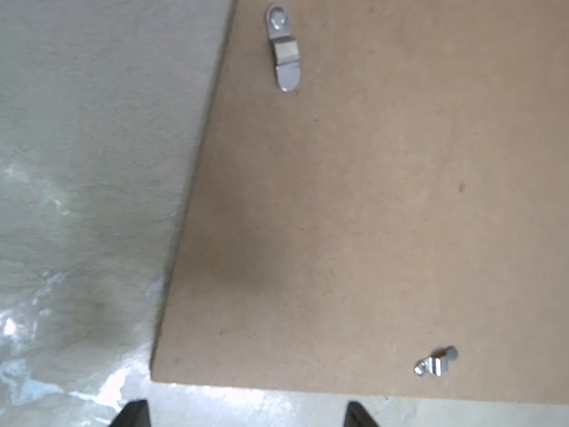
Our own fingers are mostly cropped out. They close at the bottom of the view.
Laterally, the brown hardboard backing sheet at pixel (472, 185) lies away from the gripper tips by 9.9 centimetres right.
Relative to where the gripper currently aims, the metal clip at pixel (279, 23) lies 1.3 centimetres right and 9.0 centimetres up.
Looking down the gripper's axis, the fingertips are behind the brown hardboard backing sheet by 7.8 centimetres.
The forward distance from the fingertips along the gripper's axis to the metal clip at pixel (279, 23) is 6.5 centimetres.
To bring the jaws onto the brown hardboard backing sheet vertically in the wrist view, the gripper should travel 3.3 centimetres up.
